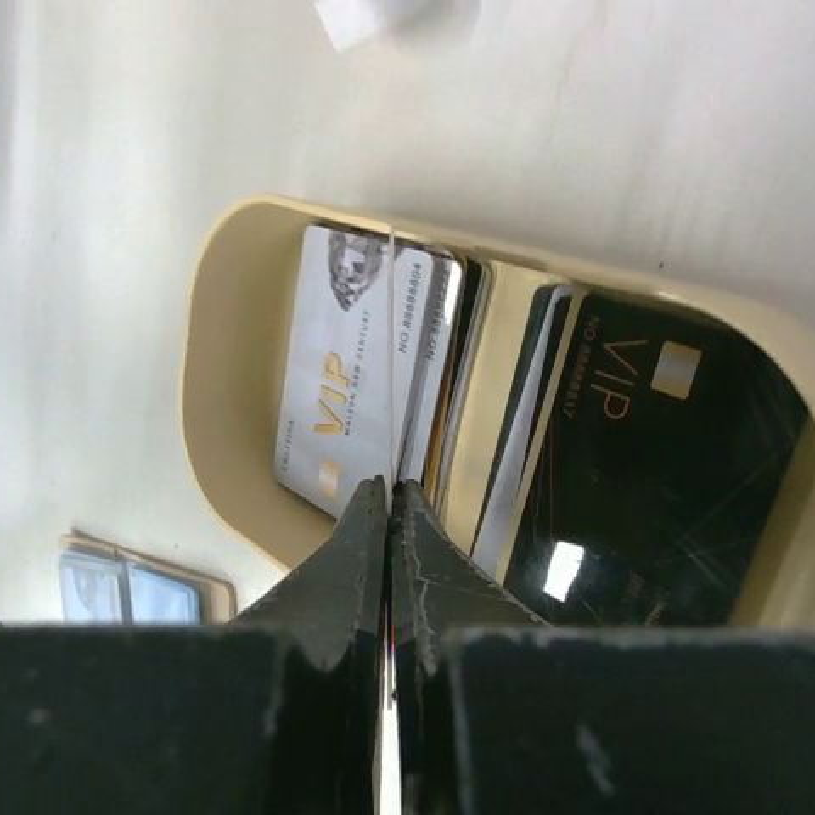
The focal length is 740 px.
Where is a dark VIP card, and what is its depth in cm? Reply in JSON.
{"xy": [678, 411], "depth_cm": 15.9}
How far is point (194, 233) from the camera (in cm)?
30.2
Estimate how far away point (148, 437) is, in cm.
34.1
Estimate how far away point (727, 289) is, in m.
0.162
